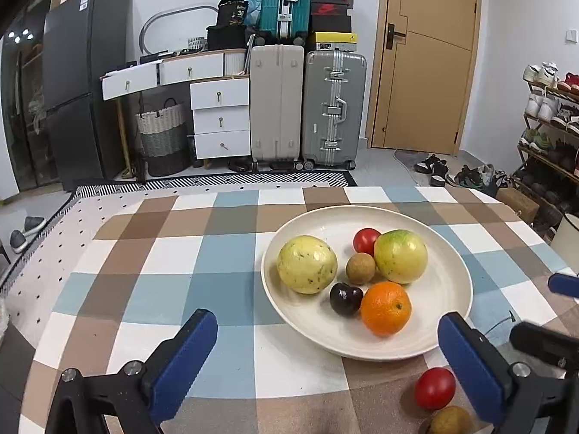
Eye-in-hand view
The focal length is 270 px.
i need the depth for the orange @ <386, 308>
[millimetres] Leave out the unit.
223
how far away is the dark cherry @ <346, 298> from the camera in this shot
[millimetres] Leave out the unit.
247
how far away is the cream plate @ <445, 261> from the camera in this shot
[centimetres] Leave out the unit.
31.3
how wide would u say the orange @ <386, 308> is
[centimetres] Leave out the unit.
4.9
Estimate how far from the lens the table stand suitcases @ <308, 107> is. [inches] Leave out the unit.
64.7
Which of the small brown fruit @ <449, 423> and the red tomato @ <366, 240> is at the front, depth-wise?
small brown fruit
